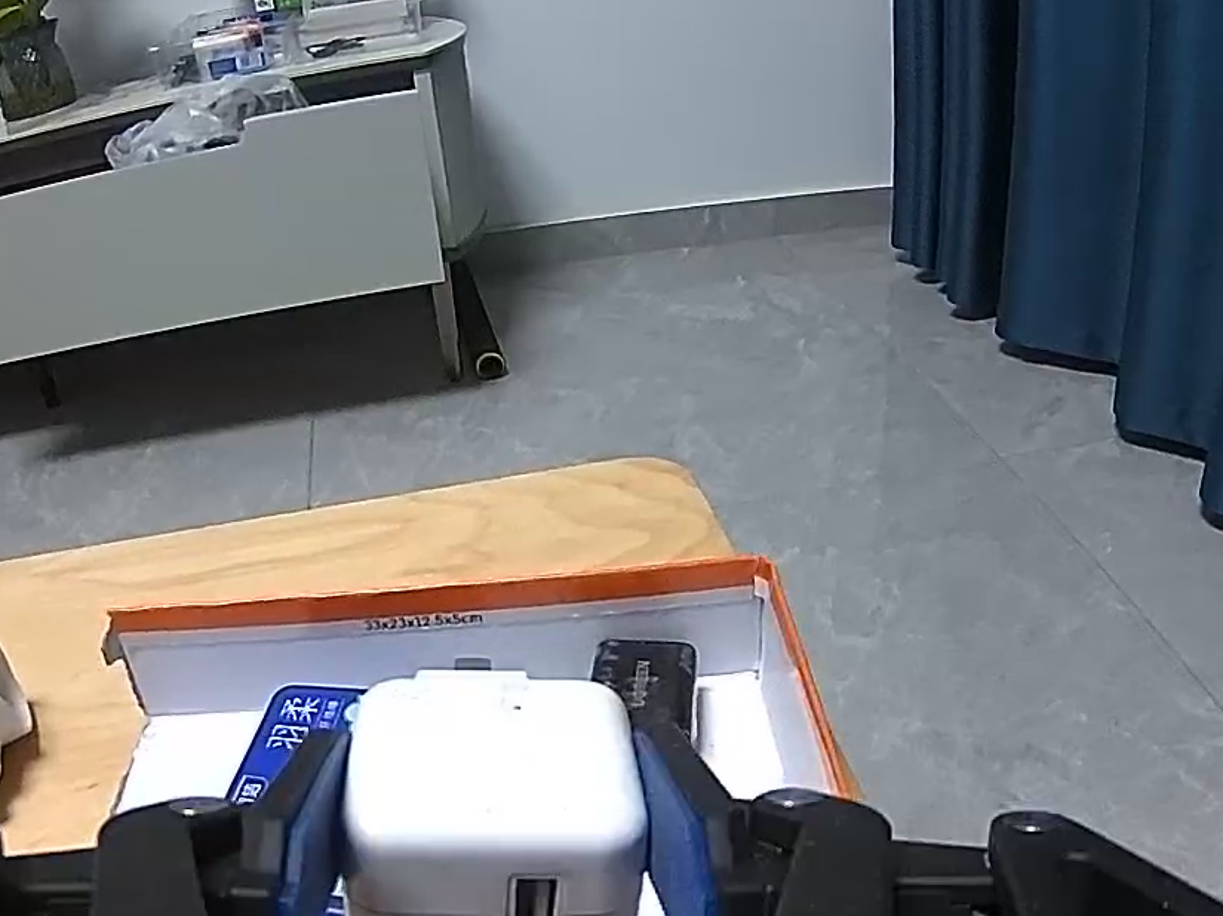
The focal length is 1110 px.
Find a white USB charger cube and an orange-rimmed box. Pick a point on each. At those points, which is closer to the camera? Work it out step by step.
White USB charger cube: at (497, 832), depth ~ 11.2 cm
Orange-rimmed box: at (209, 664), depth ~ 37.6 cm
Compare the depths: 11.2 < 37.6
Closer: white USB charger cube
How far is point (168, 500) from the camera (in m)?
1.321
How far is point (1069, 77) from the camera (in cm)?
115.2
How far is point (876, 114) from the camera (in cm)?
171.3
